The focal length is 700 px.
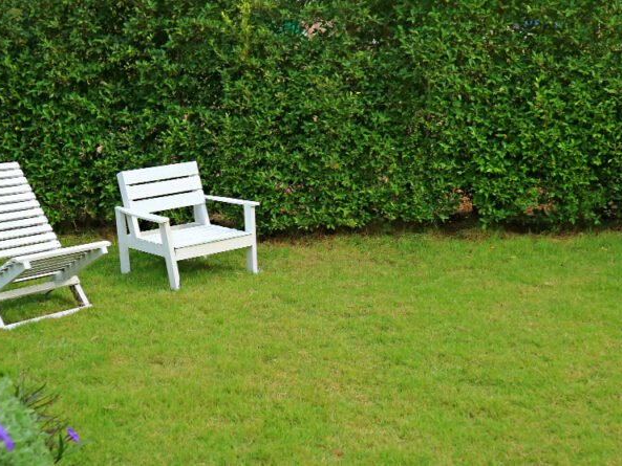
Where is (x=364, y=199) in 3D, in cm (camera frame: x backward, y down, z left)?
(-690, -33, -52)

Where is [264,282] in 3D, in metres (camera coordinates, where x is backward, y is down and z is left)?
(-5.73, 0.40, 0.38)

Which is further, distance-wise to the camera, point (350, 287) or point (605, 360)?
point (350, 287)

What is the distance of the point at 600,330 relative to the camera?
15.2ft

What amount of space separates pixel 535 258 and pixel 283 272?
2241 mm

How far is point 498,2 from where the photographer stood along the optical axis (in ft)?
21.6

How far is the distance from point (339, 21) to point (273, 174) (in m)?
1.55

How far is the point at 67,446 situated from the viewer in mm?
2764

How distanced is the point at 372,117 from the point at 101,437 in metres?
4.32

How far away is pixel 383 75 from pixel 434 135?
29.6 inches

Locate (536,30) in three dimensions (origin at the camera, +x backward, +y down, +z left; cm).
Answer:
(-665, -188, -208)

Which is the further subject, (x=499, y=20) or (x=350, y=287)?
(x=499, y=20)

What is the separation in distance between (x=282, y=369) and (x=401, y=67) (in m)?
3.71

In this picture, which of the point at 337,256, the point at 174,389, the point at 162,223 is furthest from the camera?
the point at 337,256

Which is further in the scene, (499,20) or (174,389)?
(499,20)

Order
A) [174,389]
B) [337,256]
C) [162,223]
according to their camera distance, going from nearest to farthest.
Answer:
[174,389] < [162,223] < [337,256]

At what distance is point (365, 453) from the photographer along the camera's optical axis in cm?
316

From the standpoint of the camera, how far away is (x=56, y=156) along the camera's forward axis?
6.68 m

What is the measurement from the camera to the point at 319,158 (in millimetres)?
6761

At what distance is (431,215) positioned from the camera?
274 inches

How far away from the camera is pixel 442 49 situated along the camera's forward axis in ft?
21.5

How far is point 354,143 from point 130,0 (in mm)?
2486

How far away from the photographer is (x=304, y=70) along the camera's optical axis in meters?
6.59
